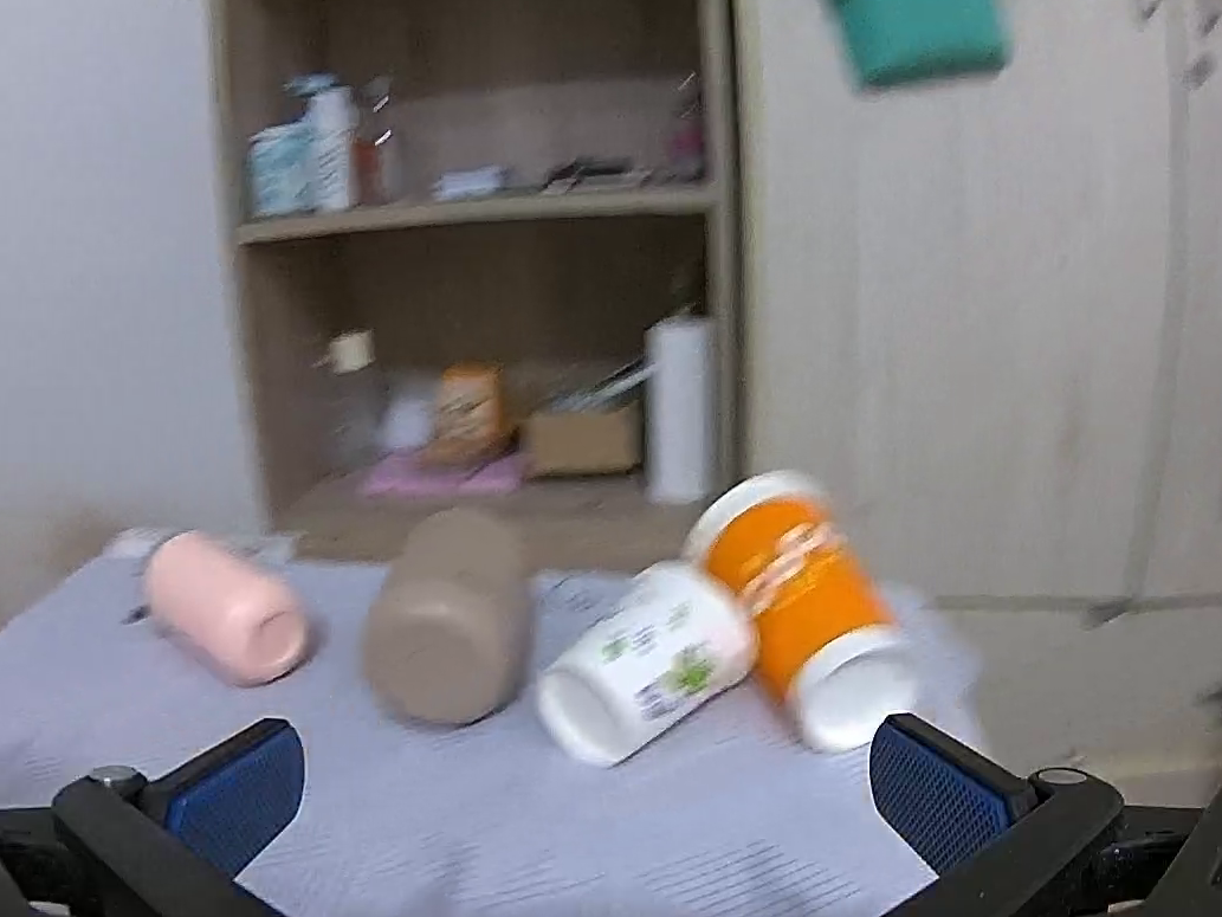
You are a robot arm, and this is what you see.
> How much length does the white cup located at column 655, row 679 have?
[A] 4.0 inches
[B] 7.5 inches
[A]
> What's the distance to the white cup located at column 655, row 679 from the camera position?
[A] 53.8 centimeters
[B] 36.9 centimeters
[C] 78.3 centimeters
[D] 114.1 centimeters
[B]
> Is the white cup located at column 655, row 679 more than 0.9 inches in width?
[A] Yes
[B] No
[A]
